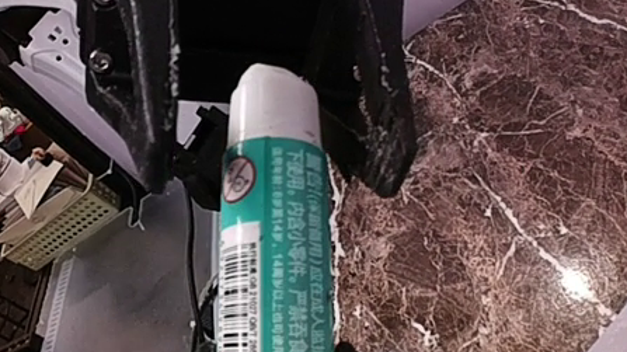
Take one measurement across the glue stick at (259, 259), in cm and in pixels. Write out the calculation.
True size ≈ 2.1 cm
Edge pixels: (219, 259), (330, 259)
Size in pixels = 330 - 219 = 111 px
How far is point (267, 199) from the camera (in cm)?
9.0
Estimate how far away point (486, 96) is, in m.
0.468
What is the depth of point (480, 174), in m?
0.410
